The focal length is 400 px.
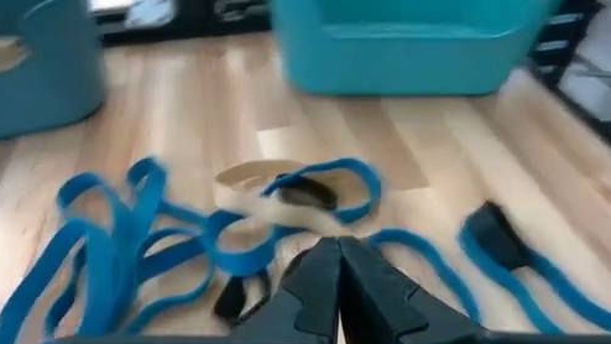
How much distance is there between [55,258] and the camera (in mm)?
269

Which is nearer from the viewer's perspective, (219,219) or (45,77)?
(219,219)

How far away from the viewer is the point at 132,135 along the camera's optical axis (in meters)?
0.380

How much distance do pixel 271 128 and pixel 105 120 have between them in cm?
16.6

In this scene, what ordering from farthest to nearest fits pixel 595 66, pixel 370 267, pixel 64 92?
pixel 595 66
pixel 64 92
pixel 370 267

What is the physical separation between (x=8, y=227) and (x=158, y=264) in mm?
132

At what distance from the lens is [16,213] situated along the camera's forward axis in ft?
1.022

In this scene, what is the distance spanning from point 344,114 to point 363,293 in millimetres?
339

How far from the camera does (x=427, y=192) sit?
1.082ft

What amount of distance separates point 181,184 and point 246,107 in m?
0.118

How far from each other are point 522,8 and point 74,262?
1.489 ft

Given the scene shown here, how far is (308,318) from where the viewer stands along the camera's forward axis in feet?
0.203

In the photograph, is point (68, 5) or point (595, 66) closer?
point (68, 5)

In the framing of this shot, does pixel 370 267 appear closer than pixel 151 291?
Yes

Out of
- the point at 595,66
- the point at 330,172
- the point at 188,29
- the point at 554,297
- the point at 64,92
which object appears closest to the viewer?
the point at 554,297

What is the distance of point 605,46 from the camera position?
7.626ft

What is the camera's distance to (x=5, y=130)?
36.3cm

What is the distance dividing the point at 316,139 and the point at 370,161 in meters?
0.056

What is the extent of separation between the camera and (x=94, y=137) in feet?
1.240

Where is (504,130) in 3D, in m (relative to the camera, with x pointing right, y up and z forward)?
(0.192, 0.040, 0.388)

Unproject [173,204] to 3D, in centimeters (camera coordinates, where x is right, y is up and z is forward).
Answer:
(-9.9, -2.5, 30.1)

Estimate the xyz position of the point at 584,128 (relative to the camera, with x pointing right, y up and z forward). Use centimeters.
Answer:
(27.3, 4.3, 39.1)

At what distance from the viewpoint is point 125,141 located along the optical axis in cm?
37.4
